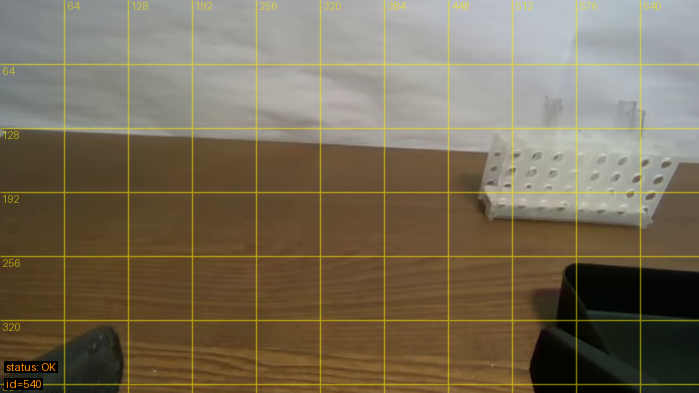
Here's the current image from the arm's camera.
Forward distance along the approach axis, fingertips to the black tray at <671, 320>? Approximately 20.6 cm
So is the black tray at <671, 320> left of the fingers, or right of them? Right
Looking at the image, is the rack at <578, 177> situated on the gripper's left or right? Right
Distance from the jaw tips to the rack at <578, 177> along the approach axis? Approximately 35.2 cm
